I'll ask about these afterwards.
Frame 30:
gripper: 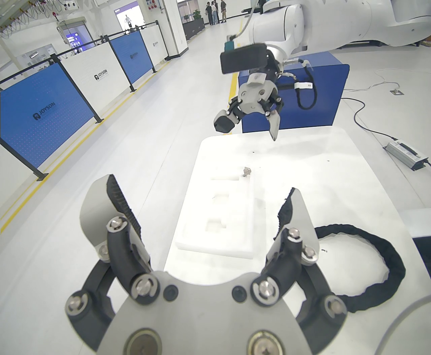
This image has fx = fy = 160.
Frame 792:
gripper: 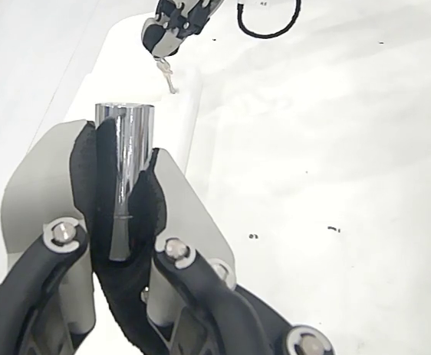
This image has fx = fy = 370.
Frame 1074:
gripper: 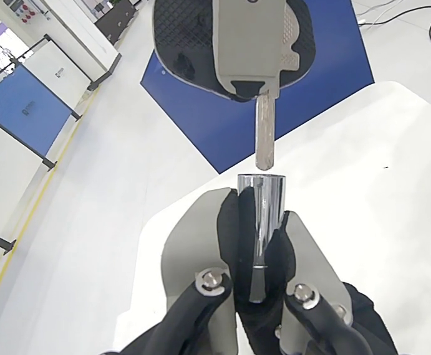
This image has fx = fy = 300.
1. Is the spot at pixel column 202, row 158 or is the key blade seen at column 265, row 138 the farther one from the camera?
spot at pixel column 202, row 158
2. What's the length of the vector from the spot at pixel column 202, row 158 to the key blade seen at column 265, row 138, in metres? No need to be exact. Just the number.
2.0
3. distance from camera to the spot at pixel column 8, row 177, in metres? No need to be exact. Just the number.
3.7
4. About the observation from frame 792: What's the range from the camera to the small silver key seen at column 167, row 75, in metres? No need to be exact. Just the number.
0.5
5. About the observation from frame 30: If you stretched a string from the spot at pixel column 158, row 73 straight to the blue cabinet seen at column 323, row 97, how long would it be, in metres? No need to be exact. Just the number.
5.3
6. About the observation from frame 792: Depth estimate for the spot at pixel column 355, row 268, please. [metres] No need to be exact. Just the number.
0.4
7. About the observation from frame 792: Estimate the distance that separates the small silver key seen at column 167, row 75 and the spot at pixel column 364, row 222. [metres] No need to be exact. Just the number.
0.3
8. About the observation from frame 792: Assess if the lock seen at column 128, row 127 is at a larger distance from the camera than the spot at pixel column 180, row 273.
yes
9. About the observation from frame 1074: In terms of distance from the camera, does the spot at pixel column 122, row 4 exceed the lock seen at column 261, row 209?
yes
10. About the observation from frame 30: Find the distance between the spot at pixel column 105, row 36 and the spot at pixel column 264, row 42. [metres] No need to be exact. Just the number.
4.6
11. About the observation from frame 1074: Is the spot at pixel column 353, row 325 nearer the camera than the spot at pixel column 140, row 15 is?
yes
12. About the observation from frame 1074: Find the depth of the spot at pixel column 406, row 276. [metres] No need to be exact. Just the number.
0.3
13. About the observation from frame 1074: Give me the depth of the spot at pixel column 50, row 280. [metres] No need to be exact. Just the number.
2.2
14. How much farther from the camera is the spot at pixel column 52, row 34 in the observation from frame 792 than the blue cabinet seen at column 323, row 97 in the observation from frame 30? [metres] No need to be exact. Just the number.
1.4
